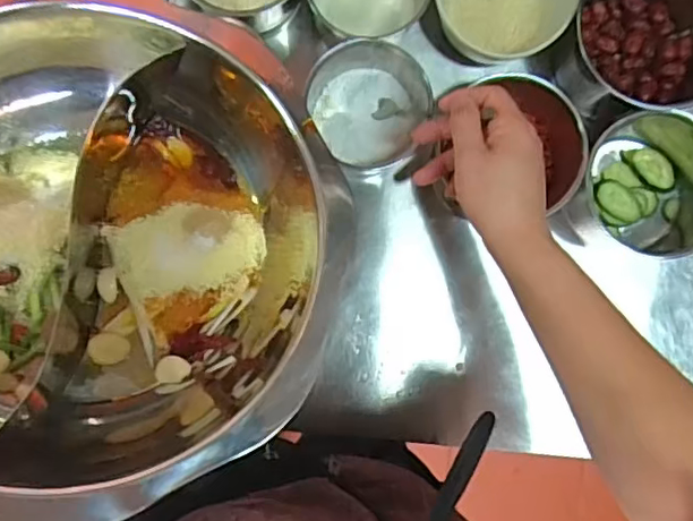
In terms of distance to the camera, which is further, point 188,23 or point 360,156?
point 360,156

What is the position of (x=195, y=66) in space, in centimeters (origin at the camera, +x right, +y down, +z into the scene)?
(-11.8, -15.1, 51.7)

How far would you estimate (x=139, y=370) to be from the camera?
0.512 metres

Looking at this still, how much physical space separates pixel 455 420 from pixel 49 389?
0.397 m

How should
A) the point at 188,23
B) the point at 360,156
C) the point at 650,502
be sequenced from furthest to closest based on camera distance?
the point at 360,156 → the point at 188,23 → the point at 650,502

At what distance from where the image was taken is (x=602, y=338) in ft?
1.480

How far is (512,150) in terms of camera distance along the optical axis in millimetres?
506

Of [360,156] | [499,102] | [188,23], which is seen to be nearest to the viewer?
[188,23]

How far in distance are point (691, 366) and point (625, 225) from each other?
16.2 centimetres

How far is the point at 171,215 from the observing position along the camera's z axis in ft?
1.725

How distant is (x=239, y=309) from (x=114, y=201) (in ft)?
0.438

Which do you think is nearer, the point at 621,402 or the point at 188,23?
the point at 621,402

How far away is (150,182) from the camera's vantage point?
1.784 feet

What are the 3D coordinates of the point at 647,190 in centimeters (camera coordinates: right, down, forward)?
(30.9, -7.2, 68.3)

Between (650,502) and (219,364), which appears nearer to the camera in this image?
(650,502)

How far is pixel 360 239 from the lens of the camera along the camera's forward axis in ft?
2.250

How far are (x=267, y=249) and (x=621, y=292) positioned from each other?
0.392 m

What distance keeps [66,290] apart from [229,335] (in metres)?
0.127

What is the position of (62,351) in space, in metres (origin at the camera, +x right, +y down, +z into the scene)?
(-0.213, 0.069, 0.499)

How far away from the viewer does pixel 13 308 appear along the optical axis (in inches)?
19.63

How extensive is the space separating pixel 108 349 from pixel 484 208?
1.002 ft

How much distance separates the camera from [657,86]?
678mm

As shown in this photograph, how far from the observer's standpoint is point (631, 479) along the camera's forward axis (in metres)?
0.434
